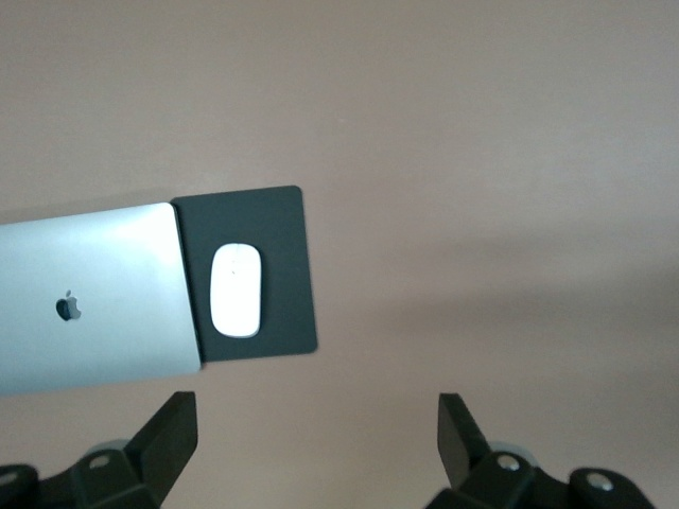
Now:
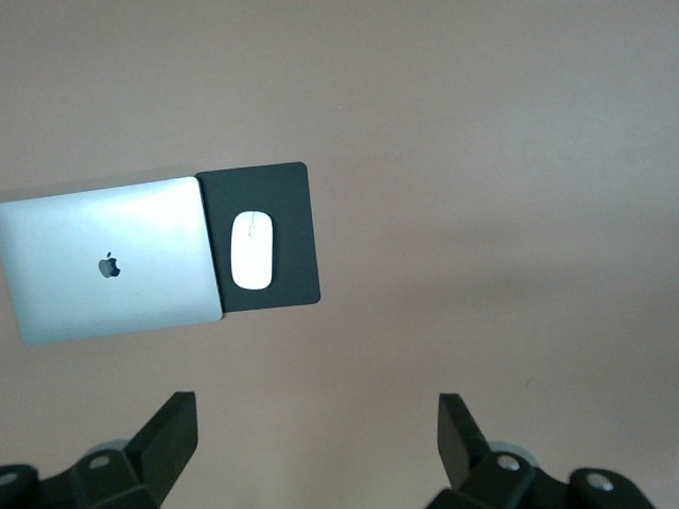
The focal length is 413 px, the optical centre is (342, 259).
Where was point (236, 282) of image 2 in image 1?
[216, 327]
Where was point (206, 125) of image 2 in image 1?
[184, 143]
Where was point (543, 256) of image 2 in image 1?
[586, 297]
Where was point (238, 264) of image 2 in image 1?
[218, 306]
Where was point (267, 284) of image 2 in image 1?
[255, 330]
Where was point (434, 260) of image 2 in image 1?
[454, 302]
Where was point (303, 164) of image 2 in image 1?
[298, 188]
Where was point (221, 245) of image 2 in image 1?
[200, 283]
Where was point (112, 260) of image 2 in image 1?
[72, 300]
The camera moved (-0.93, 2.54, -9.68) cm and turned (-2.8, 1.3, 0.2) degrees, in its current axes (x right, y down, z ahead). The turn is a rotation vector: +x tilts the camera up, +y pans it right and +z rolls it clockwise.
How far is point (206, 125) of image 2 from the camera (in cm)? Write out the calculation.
Same point in image 1: (184, 143)
Lens distortion: small
Without the rotation = (184, 143) rotated by (2.8, -1.3, -0.2) degrees = (170, 120)
Parallax in x = 170 − 206 = -36 px
Pixels from centre = 170 − 342 = -172 px
Depth = (focal length × move right − pixels from centre × move ahead) ÷ parallax = (413 × (-0.93) − (-172) × (-9.68)) ÷ (-36) = (-384.09 − 1664.96) ÷ (-36) = -2049.05 ÷ (-36) = 56.9 cm
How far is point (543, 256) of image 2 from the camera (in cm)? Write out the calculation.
Same point in image 1: (586, 297)
Lens distortion: small
Without the rotation = (586, 297) rotated by (2.8, -1.3, -0.2) degrees = (573, 276)
Parallax in x = 573 − 543 = 30 px
Pixels from centre = 573 − 342 = 231 px
Depth = (focal length × move right − pixels from centre × move ahead) ÷ parallax = (413 × (-0.93) − 231 × (-9.68)) ÷ 30 = (-384.09 − (-2236.08)) ÷ 30 = 1851.99 ÷ 30 = 61.7 cm
